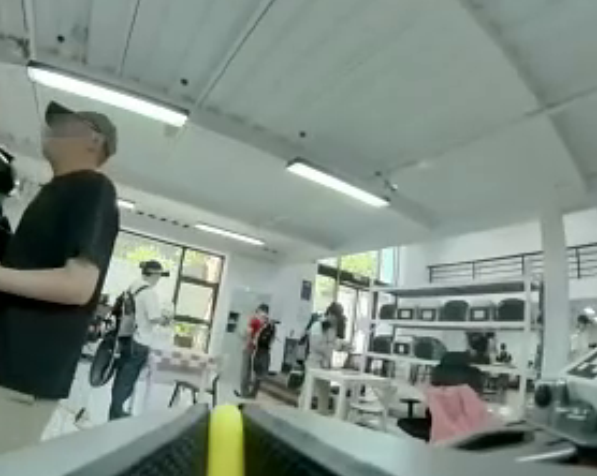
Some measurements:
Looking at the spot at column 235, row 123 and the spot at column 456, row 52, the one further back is the spot at column 235, row 123.
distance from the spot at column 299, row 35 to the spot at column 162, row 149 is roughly 212 cm
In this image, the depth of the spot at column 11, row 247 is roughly 69 cm.
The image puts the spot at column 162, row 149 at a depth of 336 cm.
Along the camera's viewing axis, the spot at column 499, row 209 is 389 cm out.
